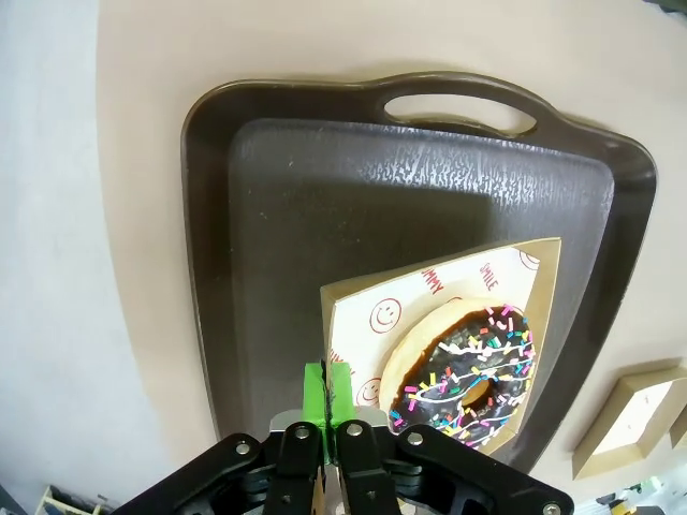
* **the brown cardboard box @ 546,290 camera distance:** 190 millimeters
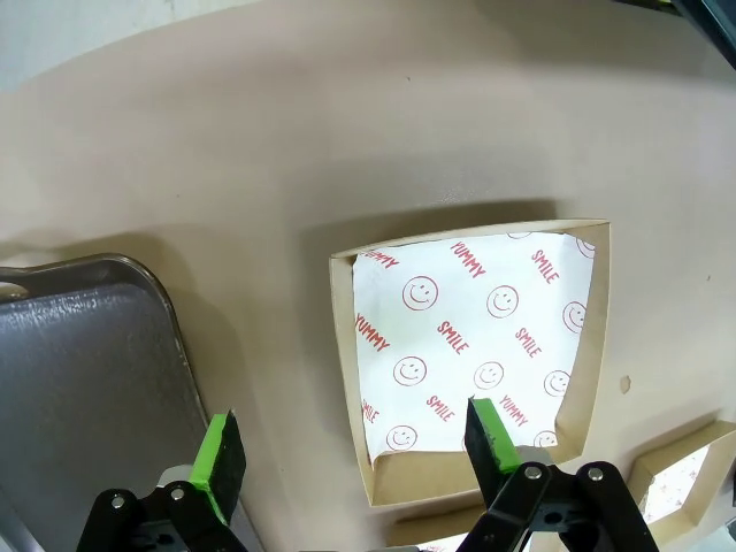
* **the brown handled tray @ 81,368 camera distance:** 204 millimeters
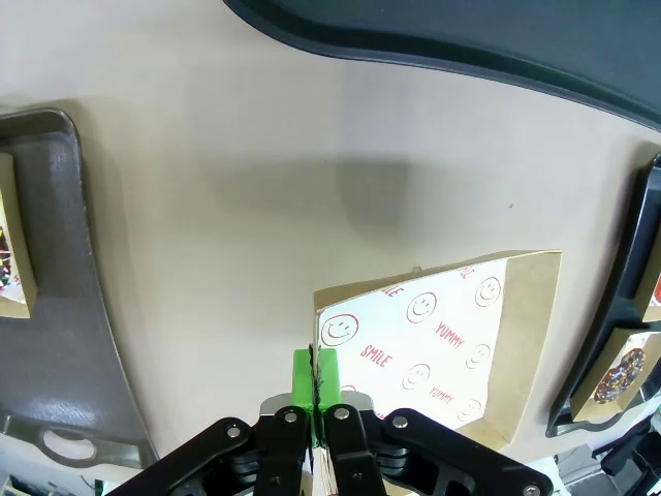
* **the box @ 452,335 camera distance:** 174 millimeters
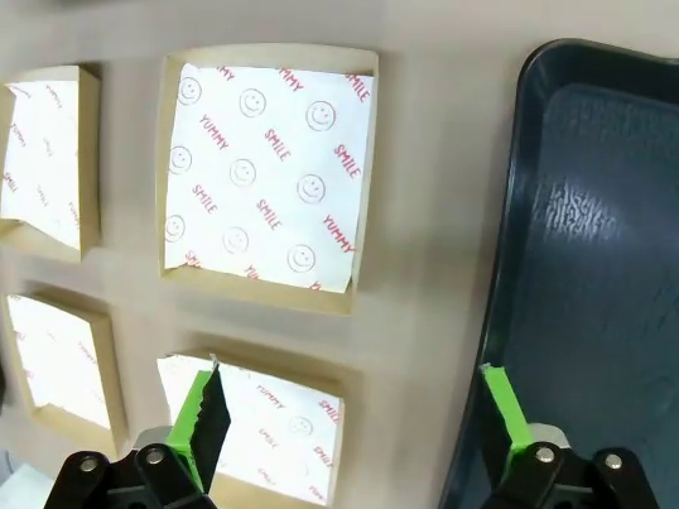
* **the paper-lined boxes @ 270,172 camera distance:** 275 millimeters
